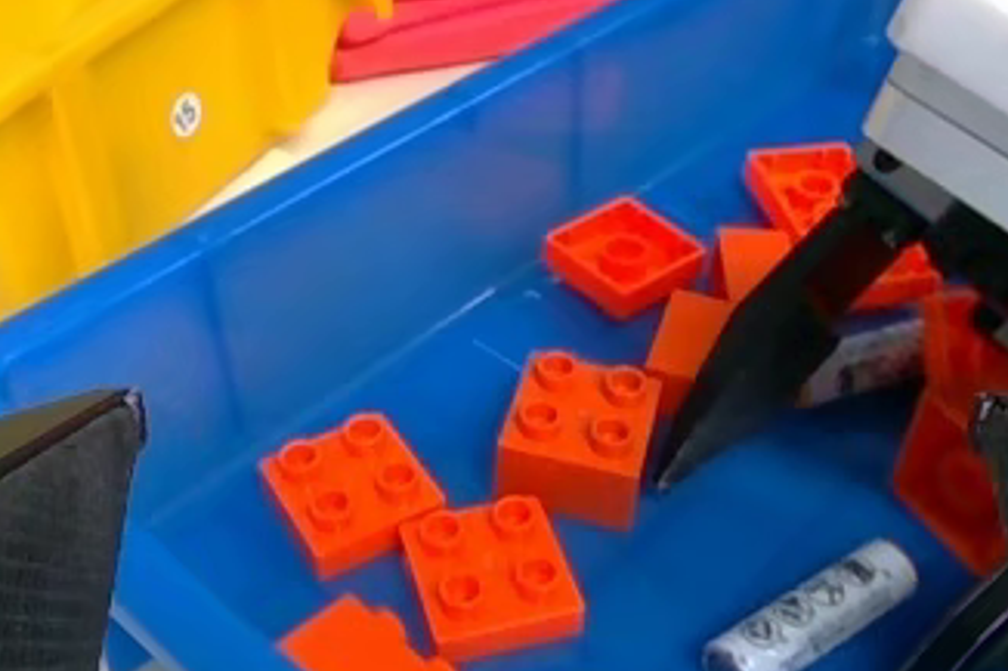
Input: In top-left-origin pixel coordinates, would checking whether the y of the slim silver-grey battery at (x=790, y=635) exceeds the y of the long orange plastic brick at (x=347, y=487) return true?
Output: Yes.
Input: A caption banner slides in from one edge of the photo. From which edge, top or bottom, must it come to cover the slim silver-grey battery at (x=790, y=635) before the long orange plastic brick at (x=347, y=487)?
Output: Bottom.
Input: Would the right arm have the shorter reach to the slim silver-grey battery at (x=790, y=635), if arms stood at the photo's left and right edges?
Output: Yes.
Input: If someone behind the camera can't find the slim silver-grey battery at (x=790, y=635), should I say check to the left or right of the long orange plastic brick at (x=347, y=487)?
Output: Right.
